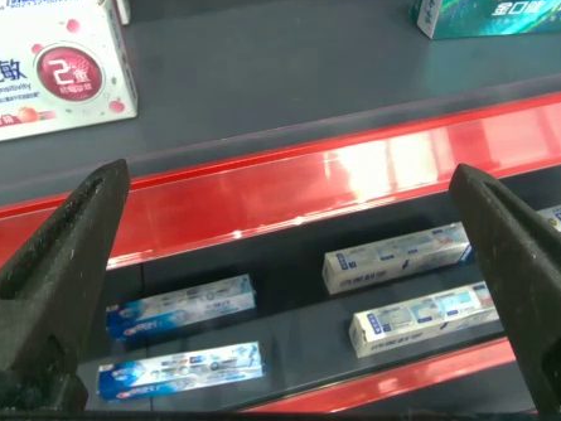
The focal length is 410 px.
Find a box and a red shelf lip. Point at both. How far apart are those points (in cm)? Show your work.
Box: at (362, 265), depth ≈ 60.0 cm
Red shelf lip: at (342, 396), depth ≈ 53.5 cm
Offset across the image ≈ 16.7 cm
Depth offset = 60.0 - 53.5 = 6.5 cm
Straight-line distance = sqrt(offset across the image^2 + depth offset^2) = sqrt(16.7^2 + 6.5^2) = 17.9 cm
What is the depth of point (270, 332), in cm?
58.3
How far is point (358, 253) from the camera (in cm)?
61.0
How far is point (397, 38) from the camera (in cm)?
26.6
